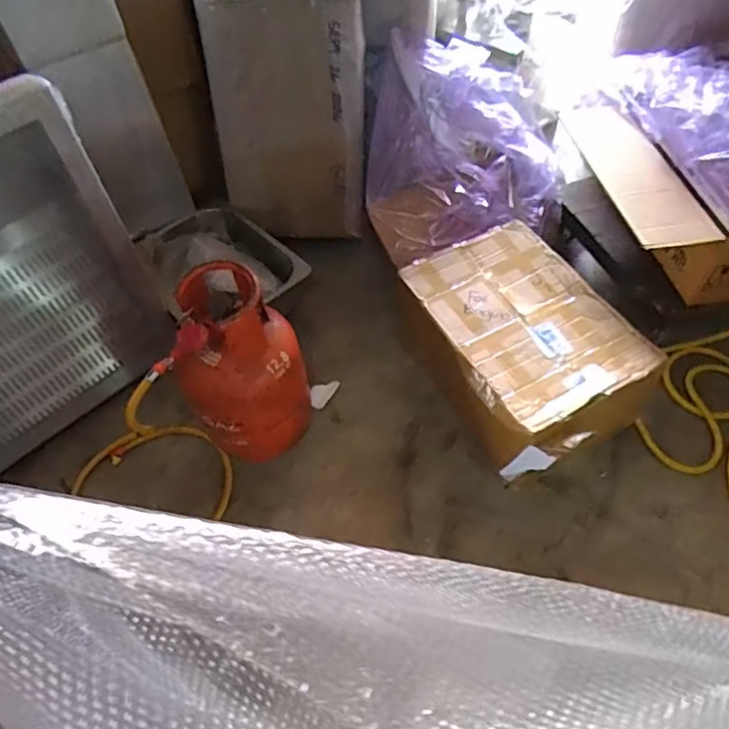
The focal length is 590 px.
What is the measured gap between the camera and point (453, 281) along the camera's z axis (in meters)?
1.56

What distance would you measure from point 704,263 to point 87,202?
1.54 meters

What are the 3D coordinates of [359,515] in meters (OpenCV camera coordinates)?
(-0.014, 0.383, 1.503)

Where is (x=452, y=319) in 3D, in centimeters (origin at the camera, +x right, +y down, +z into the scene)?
(22.4, -11.5, 150.3)

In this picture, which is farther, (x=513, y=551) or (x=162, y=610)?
(x=513, y=551)

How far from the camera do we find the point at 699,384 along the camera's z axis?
1.63 meters

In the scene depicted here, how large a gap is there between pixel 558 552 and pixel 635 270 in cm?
81.1

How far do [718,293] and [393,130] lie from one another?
1.00 metres

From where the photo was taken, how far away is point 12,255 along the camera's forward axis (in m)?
1.47

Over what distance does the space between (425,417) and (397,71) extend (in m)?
1.02

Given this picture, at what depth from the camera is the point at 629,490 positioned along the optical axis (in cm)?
151.4

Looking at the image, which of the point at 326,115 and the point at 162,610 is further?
the point at 326,115

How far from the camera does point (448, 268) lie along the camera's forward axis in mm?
1579

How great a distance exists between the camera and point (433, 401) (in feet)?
5.31

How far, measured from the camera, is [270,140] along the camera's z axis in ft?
6.09

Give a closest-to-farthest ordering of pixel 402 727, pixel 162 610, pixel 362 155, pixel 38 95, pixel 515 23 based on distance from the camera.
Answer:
pixel 402 727 < pixel 162 610 < pixel 38 95 < pixel 362 155 < pixel 515 23

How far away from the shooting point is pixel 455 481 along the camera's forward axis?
60.44 inches

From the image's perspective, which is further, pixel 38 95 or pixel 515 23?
pixel 515 23

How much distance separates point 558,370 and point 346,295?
2.550 feet

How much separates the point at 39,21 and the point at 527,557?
171.5 cm

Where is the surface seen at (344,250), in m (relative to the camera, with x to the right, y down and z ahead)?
(-0.067, -0.377, 1.955)

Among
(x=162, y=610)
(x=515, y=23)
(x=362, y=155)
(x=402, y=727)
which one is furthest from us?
(x=515, y=23)

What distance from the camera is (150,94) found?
1726 mm
